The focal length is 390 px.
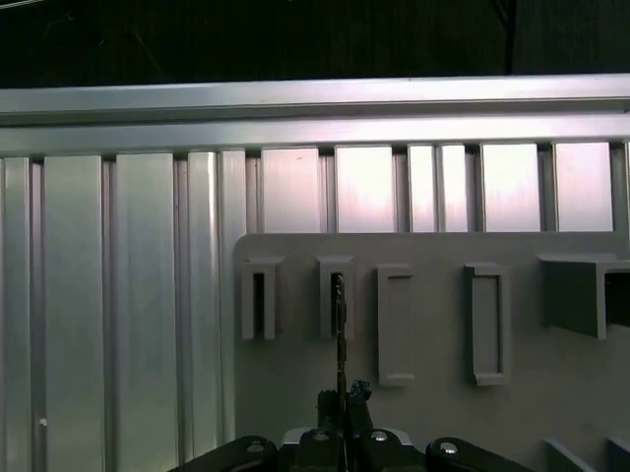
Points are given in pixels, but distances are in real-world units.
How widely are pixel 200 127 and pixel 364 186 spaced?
9.5 cm

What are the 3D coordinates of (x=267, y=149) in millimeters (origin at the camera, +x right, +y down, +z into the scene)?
(-25, -50, 212)

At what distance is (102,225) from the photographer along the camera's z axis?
0.691 ft

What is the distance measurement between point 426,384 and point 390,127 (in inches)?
5.44

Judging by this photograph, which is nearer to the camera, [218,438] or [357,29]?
[218,438]

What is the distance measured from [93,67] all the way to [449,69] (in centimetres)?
94.7

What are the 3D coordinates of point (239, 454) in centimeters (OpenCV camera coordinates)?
(-1.8, 5.3, 9.5)

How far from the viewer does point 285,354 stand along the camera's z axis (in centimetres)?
20.3

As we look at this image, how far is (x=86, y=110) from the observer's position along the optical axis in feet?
0.689

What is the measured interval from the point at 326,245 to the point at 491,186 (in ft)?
0.316

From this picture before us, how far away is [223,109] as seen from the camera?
0.211m

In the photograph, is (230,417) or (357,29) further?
(357,29)

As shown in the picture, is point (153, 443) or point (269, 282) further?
point (153, 443)

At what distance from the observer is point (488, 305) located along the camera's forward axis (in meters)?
0.194

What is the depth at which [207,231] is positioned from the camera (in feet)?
0.691

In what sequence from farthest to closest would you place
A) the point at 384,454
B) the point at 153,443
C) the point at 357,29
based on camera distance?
the point at 357,29 → the point at 153,443 → the point at 384,454

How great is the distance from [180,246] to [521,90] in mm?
204

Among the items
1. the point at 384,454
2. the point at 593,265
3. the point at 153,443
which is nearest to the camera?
the point at 384,454

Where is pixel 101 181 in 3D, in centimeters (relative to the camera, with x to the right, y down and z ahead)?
(-11.5, -3.3, 21.1)

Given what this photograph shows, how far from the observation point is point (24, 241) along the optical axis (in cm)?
21.0

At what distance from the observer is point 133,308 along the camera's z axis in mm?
209

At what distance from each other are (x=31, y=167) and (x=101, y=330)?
3.85 inches

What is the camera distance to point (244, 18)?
103.3cm
